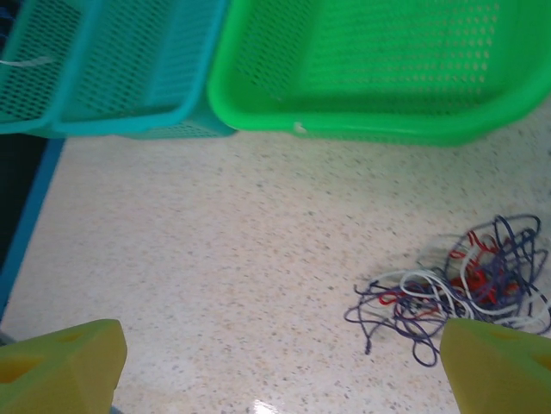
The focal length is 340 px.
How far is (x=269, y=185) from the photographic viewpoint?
36.3 centimetres

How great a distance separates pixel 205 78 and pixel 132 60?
0.26 metres

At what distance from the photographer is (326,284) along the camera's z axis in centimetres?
30.3

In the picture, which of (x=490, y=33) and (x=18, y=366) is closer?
(x=18, y=366)

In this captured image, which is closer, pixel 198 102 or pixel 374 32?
pixel 198 102

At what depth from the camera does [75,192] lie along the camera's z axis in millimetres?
551

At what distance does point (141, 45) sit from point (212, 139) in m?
0.22

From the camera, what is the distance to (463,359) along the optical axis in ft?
0.27

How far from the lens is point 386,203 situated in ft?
0.97

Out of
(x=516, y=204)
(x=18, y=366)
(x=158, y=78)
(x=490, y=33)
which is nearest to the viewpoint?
(x=18, y=366)

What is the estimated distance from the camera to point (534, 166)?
249 mm

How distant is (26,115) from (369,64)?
24.41 inches

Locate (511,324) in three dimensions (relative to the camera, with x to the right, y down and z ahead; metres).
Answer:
(0.151, 0.073, 0.215)

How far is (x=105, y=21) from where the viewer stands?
18.41 inches

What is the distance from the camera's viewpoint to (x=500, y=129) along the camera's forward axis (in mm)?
267

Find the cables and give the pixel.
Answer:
[465,285]

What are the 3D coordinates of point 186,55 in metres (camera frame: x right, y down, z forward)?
(-0.134, -0.229, 0.497)

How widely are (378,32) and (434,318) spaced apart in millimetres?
280
